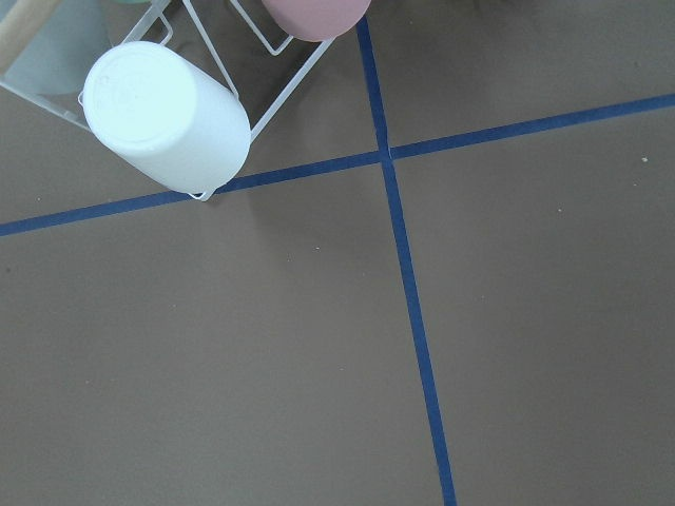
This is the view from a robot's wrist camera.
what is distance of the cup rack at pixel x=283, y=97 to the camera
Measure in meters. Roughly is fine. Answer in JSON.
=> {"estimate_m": 0.39}
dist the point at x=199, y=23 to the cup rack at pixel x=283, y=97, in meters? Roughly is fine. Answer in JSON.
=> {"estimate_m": 0.09}
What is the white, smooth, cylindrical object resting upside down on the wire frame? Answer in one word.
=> Cup
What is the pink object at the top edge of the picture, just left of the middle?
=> It looks like a pink cup, only partly in view.
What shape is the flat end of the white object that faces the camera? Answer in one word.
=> Round
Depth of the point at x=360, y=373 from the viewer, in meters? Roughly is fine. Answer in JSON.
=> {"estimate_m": 0.39}
